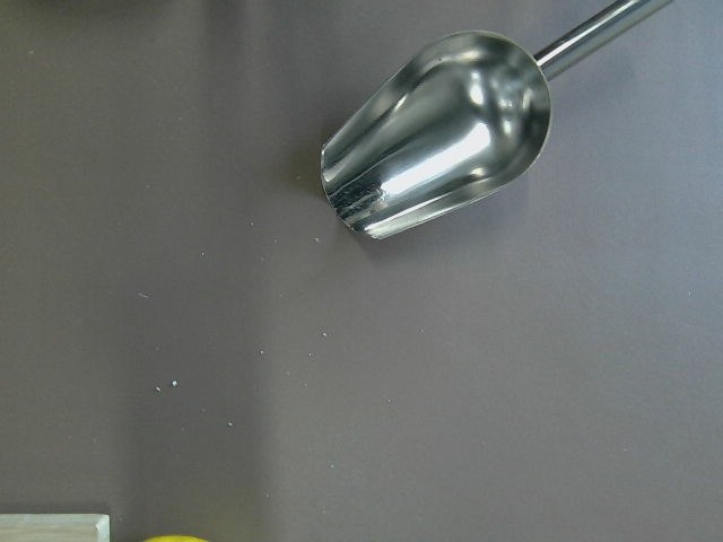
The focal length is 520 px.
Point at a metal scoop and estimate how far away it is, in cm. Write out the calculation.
Location: (440, 131)
Edges: (444, 38), (540, 150)
Apparent span = sqrt((540 - 444)^2 + (150 - 38)^2) = 148 px
True span: about 9.0 cm
Depth = focal length * true span / apparent span = 520 * 9.0 / 148 = 31.6 cm
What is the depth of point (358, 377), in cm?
34.7
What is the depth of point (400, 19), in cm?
35.3
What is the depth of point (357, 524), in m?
0.346
